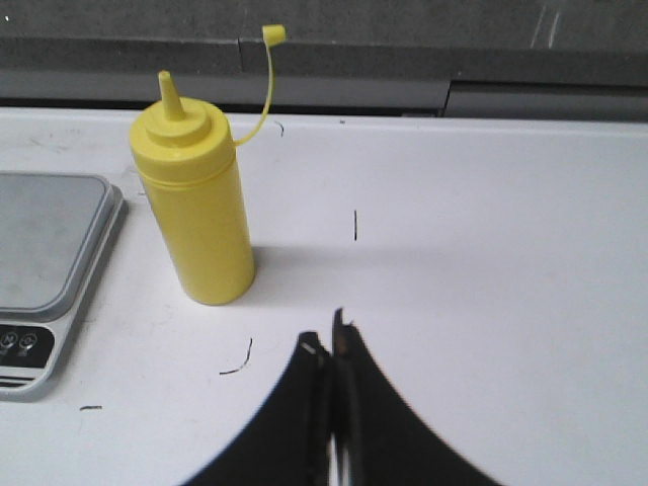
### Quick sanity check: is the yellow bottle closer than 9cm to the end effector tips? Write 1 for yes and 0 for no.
0

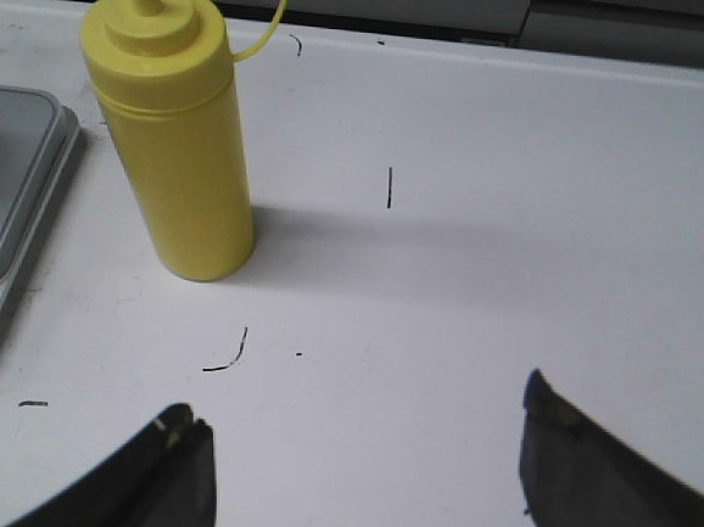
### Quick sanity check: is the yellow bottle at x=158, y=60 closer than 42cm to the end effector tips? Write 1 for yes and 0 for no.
1

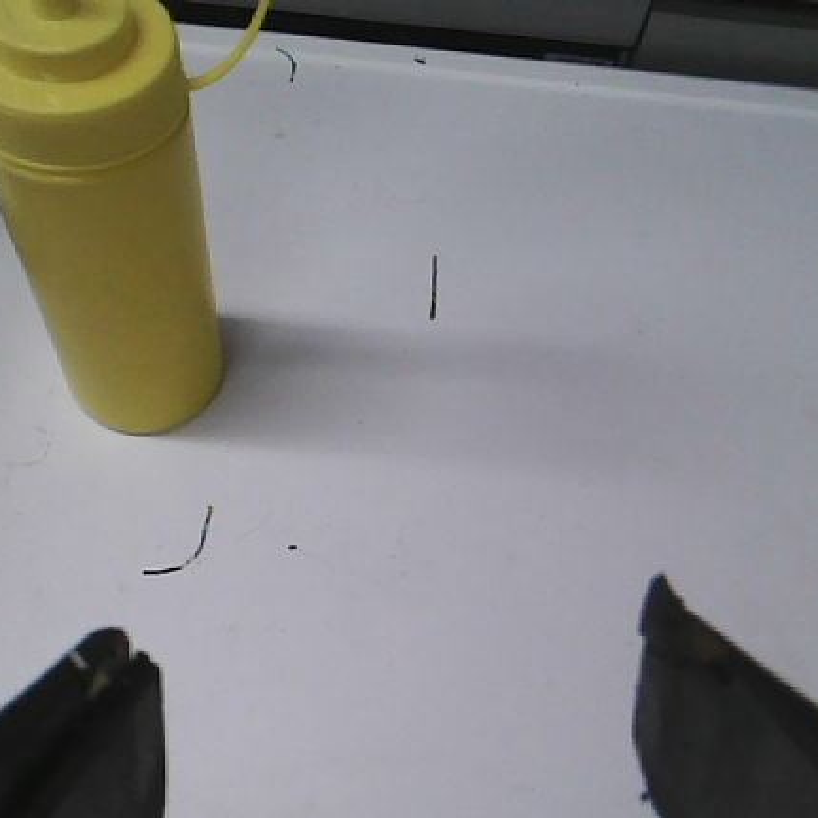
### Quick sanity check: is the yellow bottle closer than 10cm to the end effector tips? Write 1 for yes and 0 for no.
0

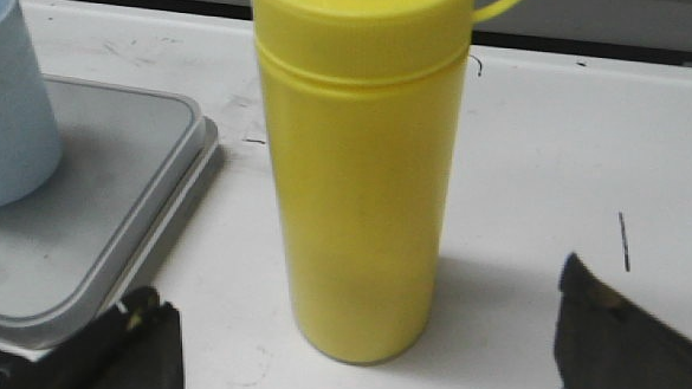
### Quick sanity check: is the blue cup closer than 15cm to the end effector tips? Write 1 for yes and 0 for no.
0

